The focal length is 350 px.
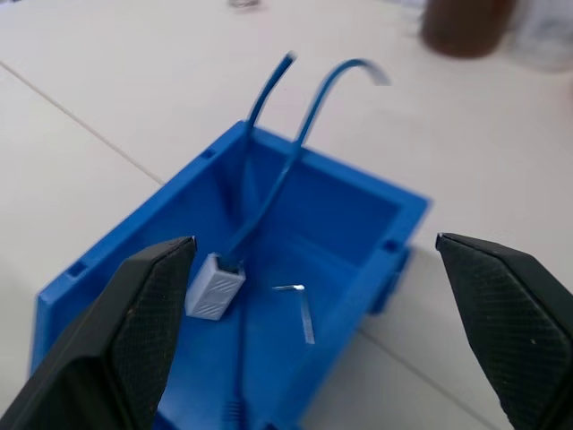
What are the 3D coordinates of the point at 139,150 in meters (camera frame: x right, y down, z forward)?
(-0.144, -0.067, 0.354)

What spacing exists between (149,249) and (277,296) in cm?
14.9

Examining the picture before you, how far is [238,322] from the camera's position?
0.22 m

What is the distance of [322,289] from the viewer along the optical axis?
22.7cm

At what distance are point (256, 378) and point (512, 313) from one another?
0.531 feet

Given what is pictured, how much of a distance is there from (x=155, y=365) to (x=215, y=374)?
148 mm

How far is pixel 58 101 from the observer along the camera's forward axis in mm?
425

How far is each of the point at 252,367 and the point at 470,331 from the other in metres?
0.15

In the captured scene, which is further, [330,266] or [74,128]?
[74,128]

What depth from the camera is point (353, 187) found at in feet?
0.61

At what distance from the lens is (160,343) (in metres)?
0.07

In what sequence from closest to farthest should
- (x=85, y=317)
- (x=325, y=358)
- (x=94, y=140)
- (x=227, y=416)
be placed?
1. (x=85, y=317)
2. (x=325, y=358)
3. (x=227, y=416)
4. (x=94, y=140)

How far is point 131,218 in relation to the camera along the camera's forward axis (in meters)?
0.18

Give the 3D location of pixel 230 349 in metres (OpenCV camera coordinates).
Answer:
(-0.031, 0.081, 0.211)

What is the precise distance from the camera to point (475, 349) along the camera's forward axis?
83mm

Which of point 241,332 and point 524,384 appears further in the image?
point 241,332

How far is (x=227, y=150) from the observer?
8.08 inches

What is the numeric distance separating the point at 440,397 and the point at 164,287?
177 millimetres

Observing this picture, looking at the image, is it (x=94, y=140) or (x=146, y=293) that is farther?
(x=94, y=140)

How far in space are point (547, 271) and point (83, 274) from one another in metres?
0.17

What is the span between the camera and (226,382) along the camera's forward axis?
201 mm

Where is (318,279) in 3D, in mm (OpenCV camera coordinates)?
(24, 41, 231)

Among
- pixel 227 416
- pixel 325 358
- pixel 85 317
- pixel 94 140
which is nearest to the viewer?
pixel 85 317
